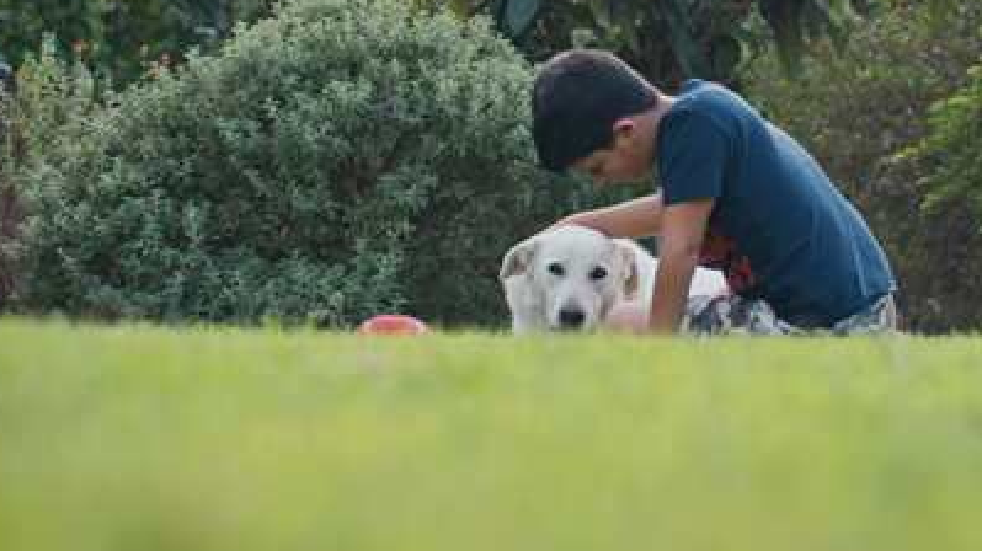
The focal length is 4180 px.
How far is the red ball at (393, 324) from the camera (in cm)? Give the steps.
Edges: (358, 326), (428, 326)
Actual size ≈ 25.1 cm
Size in the image = 428 − 358 = 70 px
Depth = focal length × actual size / size in the image = 4180 × 25.1 / 70 = 1498.8 cm
